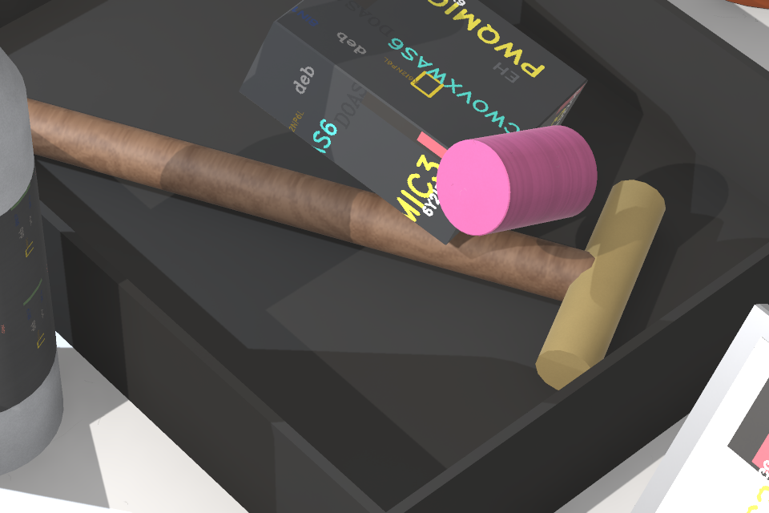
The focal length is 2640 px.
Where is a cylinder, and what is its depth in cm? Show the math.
Pixel: (516, 179)
Opposite edges: (437, 194), (595, 163)
Apparent size = sqrt((595 - 437)^2 + (194 - 163)^2) = 161 px
True size: about 7.1 cm
Depth = focal length * true size / apparent size = 2640 * 7.1 / 161 = 116.4 cm
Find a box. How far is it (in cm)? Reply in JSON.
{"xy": [404, 89], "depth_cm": 116.9}
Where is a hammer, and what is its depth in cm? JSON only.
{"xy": [384, 228], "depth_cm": 119.2}
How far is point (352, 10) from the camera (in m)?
1.19
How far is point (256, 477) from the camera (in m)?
1.09
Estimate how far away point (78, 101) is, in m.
1.28
